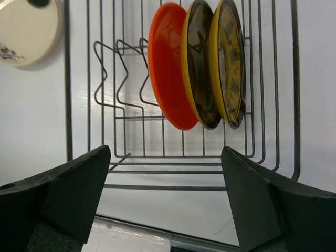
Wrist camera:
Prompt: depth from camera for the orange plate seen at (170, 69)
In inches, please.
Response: 8.9 inches.

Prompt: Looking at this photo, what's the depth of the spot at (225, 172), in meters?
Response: 0.139 meters.

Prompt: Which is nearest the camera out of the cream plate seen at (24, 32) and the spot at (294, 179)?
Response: The spot at (294, 179).

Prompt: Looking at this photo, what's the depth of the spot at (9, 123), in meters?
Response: 0.369 meters.

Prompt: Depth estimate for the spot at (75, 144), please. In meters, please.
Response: 0.353 meters.

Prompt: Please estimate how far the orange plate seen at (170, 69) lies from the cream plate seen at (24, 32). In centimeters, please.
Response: 30.8 centimeters.

